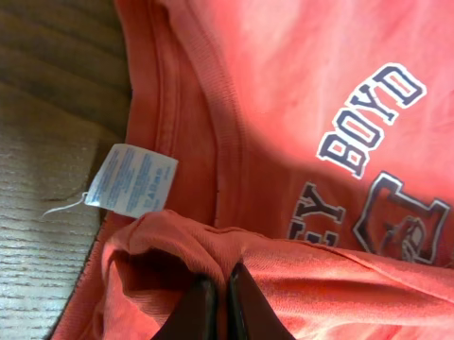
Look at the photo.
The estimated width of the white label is 0.034 m.
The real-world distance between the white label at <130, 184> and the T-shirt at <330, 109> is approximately 0.132 m.
